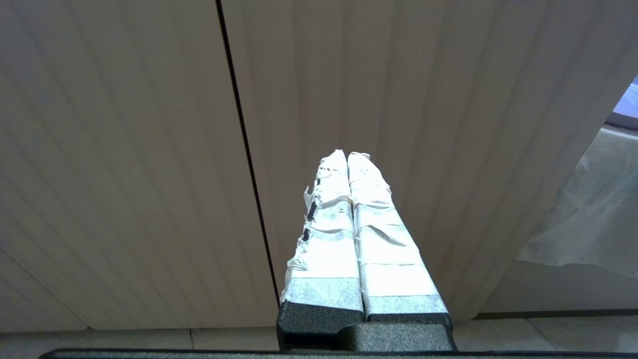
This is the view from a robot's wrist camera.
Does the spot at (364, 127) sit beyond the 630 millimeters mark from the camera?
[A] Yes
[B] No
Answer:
B
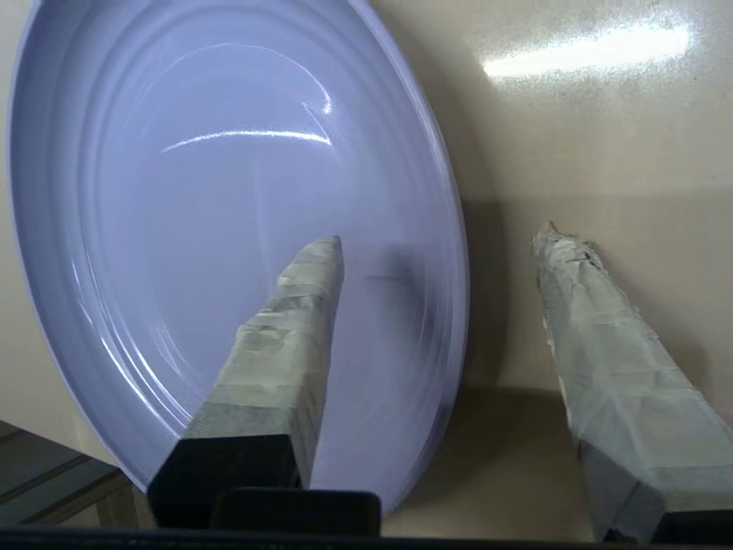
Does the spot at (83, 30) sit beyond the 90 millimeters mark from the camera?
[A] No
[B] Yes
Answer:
B
